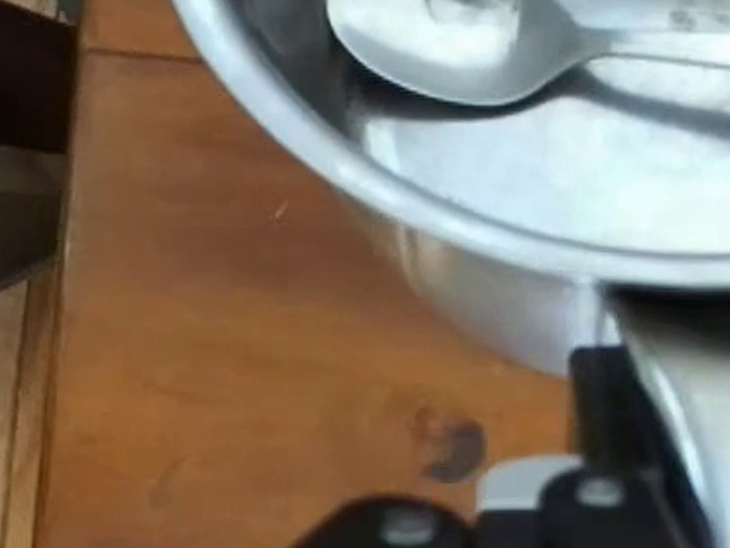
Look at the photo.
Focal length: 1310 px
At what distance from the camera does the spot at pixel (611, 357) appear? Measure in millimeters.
~156mm
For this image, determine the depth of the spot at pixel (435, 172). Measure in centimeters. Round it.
~21cm
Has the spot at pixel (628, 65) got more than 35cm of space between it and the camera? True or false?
False
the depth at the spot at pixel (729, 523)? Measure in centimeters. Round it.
~13cm
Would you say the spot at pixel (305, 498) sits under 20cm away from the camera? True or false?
False
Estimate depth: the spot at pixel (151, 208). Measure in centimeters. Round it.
~37cm
